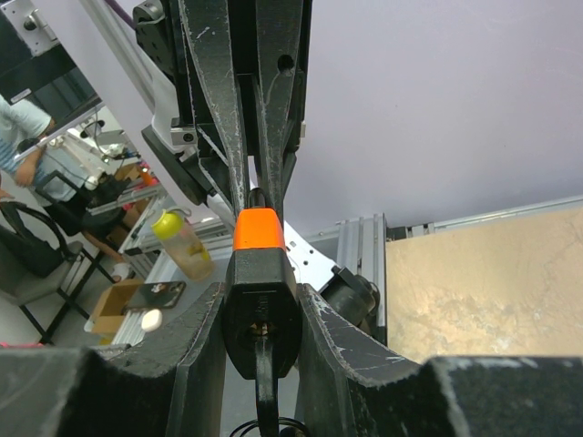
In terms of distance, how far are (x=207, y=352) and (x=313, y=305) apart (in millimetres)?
41

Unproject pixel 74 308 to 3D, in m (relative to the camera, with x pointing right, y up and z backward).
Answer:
(-1.333, -0.549, -2.328)

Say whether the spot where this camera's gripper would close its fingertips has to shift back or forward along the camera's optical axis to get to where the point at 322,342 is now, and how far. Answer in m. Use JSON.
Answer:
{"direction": "back", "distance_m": 0.062}

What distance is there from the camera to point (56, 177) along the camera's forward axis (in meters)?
2.056

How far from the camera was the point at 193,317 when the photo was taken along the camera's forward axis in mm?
101

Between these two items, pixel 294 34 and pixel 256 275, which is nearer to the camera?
pixel 256 275

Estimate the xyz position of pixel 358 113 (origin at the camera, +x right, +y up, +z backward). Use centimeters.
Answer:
(11.3, 17.9, -68.2)

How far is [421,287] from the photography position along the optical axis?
2.116 ft

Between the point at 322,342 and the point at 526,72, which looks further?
the point at 526,72

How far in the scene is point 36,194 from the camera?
6.734ft

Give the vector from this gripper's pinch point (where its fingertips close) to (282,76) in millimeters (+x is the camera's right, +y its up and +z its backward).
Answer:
(6, 93, -33)

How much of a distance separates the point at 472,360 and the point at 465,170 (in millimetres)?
747

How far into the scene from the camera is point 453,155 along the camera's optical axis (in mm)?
701

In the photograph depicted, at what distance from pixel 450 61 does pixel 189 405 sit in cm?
65.7

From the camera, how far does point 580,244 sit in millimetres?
590

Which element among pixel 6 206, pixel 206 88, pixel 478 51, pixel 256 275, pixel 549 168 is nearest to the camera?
pixel 256 275

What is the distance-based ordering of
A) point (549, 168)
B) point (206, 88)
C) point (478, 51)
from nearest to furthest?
point (206, 88) → point (478, 51) → point (549, 168)

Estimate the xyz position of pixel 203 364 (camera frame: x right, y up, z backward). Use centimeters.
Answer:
(-1.7, -2.9, -7.6)

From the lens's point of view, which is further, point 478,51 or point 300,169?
point 300,169

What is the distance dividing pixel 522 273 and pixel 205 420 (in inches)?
24.61

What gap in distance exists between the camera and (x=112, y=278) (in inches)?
100.16

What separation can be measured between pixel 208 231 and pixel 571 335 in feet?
2.606

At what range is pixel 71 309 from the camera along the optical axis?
2.515m

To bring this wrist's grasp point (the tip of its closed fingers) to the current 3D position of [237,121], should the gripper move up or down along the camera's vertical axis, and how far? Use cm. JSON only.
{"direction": "up", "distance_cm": 7.1}

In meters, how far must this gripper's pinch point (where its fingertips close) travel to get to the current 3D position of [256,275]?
0.039

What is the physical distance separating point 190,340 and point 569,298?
0.601 meters

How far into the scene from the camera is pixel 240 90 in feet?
0.589
